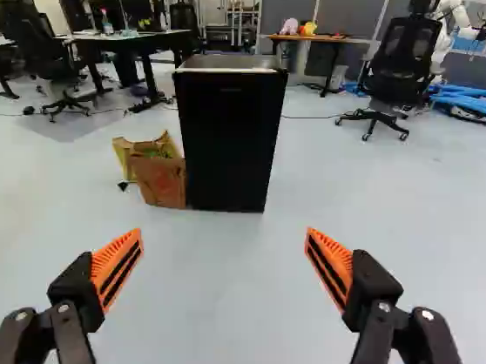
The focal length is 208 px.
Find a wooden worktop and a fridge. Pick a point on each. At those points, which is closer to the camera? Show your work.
Wooden worktop: at (331, 39), depth: about 260.4 cm
Fridge: at (230, 137), depth: about 96.6 cm
Compare the depths: 96.6 < 260.4
Closer to the camera: fridge
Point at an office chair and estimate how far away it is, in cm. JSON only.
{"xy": [398, 67], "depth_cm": 170.0}
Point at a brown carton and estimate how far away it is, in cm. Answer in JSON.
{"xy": [160, 182], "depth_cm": 126.7}
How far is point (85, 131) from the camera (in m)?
2.16
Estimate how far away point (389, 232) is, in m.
1.15
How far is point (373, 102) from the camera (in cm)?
212.7
